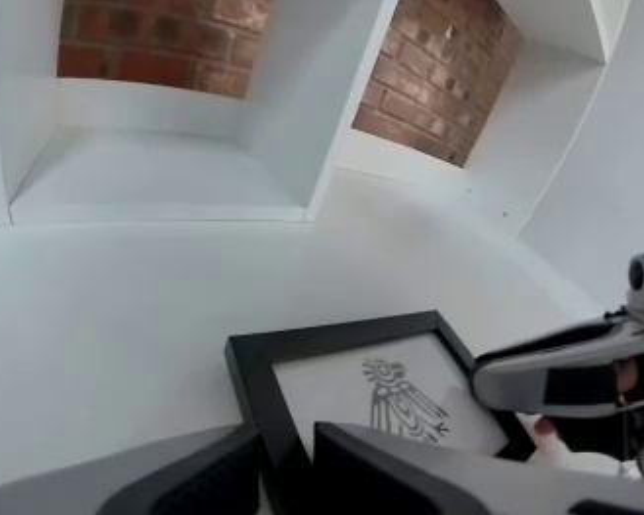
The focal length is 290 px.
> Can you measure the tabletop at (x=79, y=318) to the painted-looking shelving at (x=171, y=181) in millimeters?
169 millimeters
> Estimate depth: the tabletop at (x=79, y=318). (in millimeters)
117 millimeters
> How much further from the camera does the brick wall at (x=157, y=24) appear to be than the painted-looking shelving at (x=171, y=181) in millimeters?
88 millimeters
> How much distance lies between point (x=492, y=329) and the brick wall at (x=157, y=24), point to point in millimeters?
582 millimeters
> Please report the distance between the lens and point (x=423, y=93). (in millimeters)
713 millimeters
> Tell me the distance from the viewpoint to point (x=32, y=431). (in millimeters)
69 millimeters
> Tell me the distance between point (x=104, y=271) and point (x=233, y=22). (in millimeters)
463 millimeters
